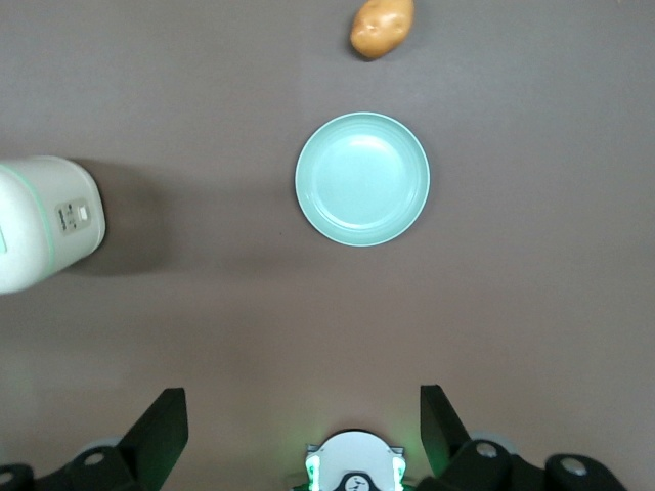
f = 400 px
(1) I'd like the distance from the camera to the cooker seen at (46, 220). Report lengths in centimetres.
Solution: 48.2 cm
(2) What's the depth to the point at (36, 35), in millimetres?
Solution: 559 mm
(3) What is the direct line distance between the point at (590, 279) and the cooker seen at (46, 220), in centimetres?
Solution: 79.2 cm
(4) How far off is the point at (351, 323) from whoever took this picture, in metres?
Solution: 0.671 m
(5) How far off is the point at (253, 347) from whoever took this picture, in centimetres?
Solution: 69.0 cm
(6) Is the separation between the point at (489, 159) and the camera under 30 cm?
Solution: no
